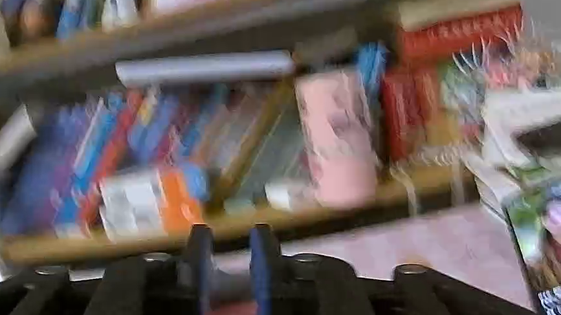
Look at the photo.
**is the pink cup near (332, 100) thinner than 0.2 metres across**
yep

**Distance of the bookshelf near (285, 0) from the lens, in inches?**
~23.7 inches

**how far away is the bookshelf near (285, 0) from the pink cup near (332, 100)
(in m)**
~0.142 metres

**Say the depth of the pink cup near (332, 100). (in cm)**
~57.1 centimetres

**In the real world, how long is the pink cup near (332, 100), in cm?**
~16.9 centimetres

